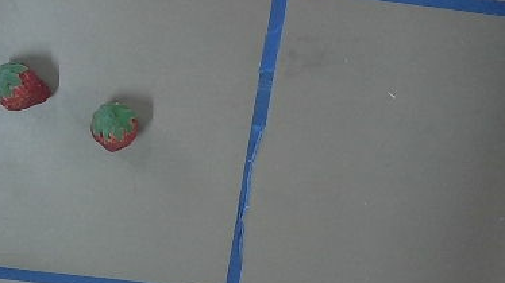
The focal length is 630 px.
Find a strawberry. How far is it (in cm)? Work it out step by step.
Position in the image: (18, 89)
Opposite edges: (1, 103), (33, 72)
Span in the image = sqrt((33 - 1)^2 + (103 - 72)^2) = 45 px
Real span: about 2.8 cm
Distance = focal length * real span / span in the image = 630 * 2.8 / 45 = 39.2 cm
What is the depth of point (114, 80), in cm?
42.8
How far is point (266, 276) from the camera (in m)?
0.47
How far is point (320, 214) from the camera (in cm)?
45.3
